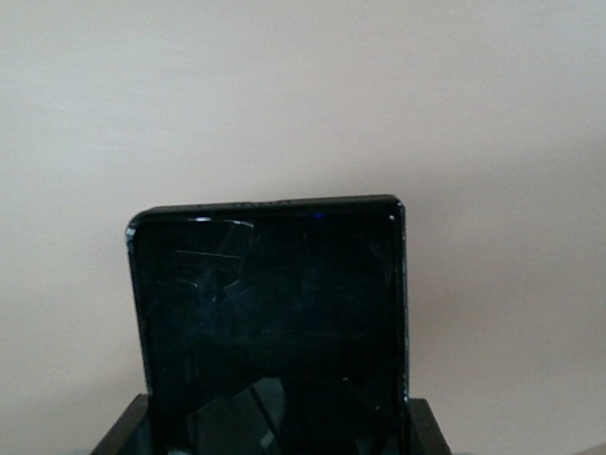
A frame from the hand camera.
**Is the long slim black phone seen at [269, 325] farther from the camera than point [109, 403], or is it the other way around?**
Point [109, 403]

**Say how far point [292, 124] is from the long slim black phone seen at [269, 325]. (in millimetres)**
189 millimetres

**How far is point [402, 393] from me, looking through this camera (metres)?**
0.133 metres

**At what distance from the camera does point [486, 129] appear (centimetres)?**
31.5 centimetres

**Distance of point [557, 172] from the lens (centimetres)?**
32.5 centimetres

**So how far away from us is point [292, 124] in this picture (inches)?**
11.8 inches

